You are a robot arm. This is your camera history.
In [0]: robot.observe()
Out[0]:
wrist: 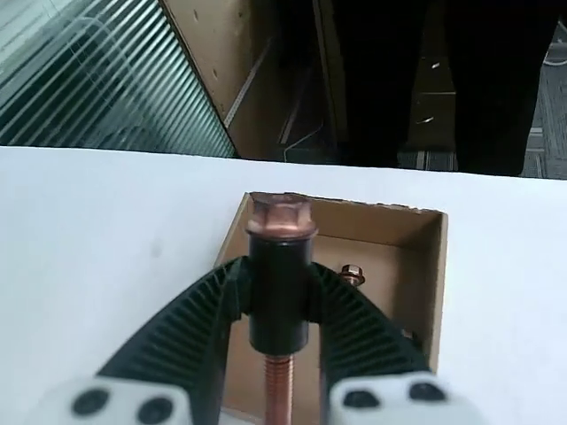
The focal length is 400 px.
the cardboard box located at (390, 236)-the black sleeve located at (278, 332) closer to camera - The black sleeve.
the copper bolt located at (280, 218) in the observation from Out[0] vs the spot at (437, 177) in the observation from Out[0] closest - The copper bolt located at (280, 218) in the observation from Out[0].
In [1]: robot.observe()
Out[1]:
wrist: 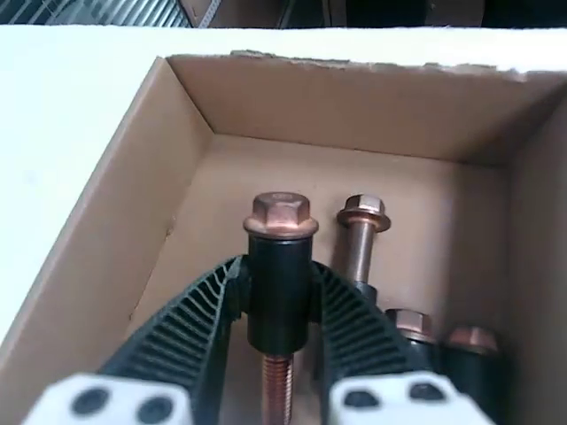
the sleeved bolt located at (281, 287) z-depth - 12.1 centimeters.
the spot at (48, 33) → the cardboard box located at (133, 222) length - 21.7 centimeters.
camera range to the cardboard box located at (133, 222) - 16.5 centimeters.
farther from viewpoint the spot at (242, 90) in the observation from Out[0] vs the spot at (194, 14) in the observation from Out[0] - The spot at (242, 90) in the observation from Out[0].
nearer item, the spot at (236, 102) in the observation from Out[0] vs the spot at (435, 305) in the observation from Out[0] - The spot at (435, 305) in the observation from Out[0].
